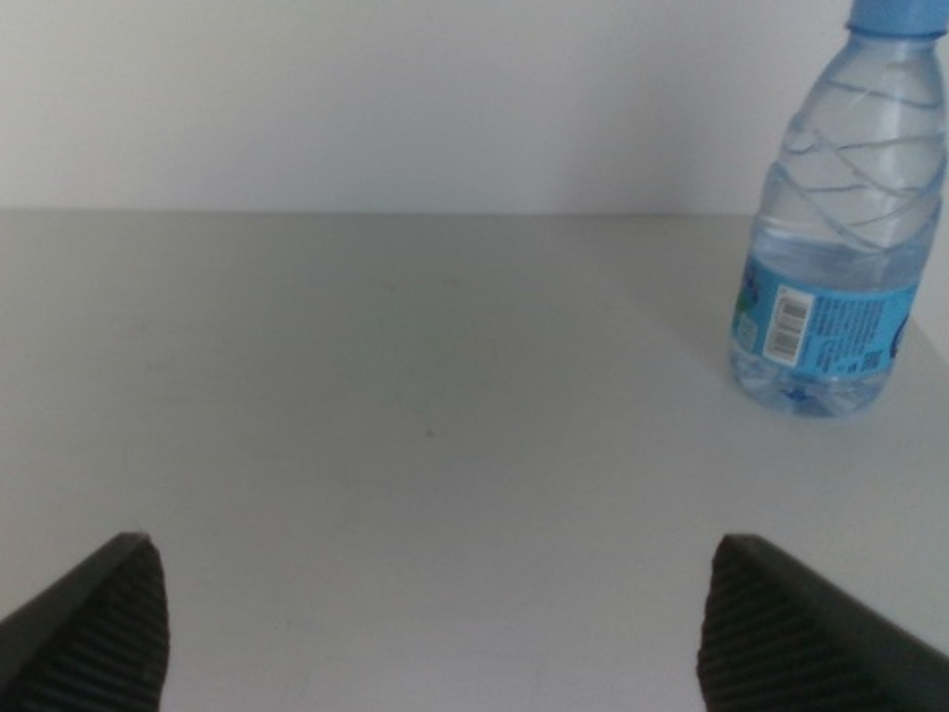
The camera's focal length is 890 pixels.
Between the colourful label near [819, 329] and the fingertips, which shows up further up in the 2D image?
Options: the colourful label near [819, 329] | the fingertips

the colourful label near [819, 329]

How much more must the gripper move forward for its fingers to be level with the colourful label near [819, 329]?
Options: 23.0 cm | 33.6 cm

23.0 cm

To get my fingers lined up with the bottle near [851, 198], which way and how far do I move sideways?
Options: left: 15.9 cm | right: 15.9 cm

right: 15.9 cm

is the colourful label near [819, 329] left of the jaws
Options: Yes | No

No

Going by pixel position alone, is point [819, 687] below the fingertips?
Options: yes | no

yes

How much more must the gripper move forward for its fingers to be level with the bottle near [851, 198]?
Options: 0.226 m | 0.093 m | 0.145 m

0.226 m

